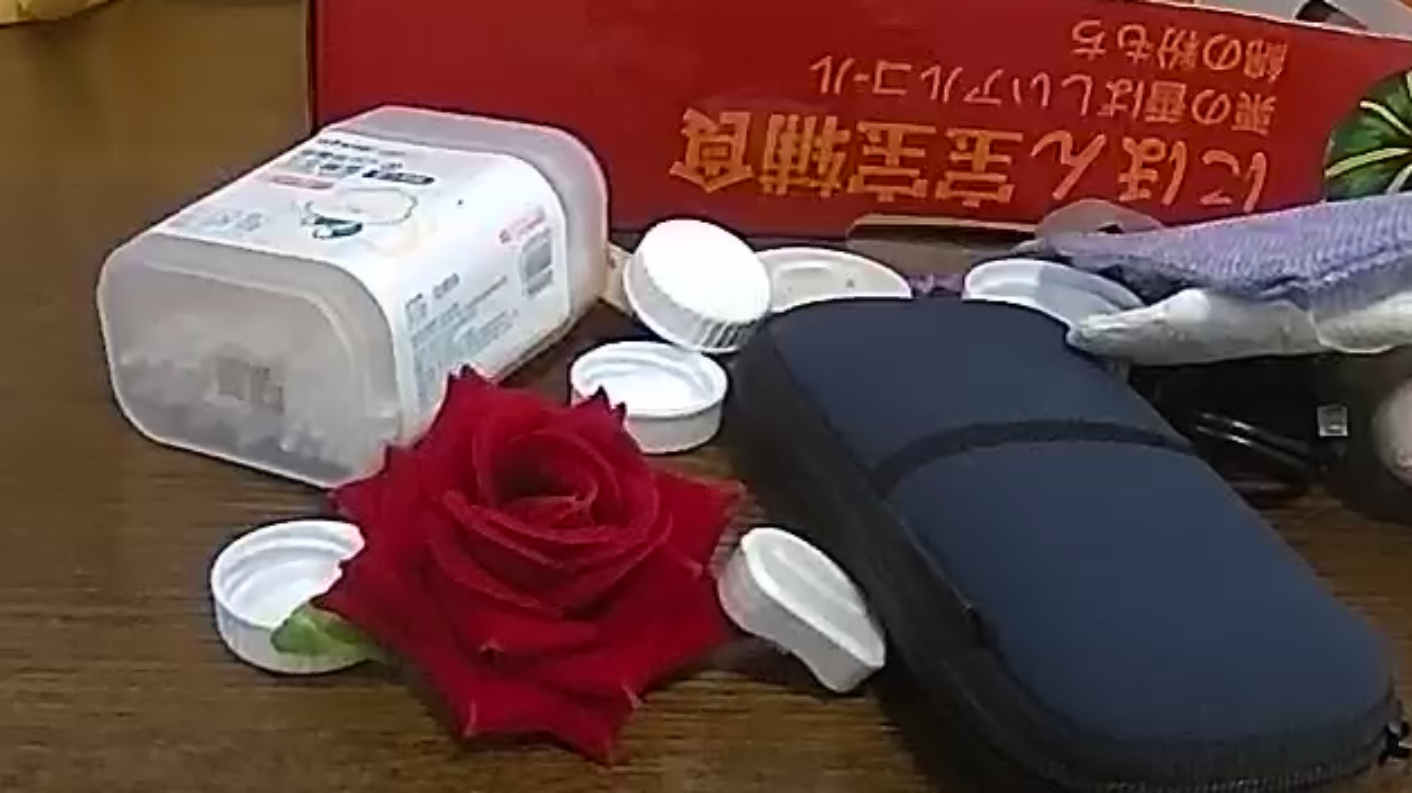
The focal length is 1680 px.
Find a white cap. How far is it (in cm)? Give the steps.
Pixel: (700, 288)
Edges: (629, 262), (770, 309)
Apparent size = sqrt((770 - 629)^2 + (309 - 262)^2) = 149 px
True size ≈ 3.0 cm
Distance = focal length * true size / apparent size = 1680 * 3.0 / 149 = 33.8 cm
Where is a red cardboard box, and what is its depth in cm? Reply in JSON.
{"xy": [785, 37], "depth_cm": 38.1}
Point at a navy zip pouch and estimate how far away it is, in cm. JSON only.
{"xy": [1111, 643], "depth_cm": 23.5}
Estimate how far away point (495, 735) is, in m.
0.247
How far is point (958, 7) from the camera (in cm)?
38.1
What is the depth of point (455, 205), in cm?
29.8
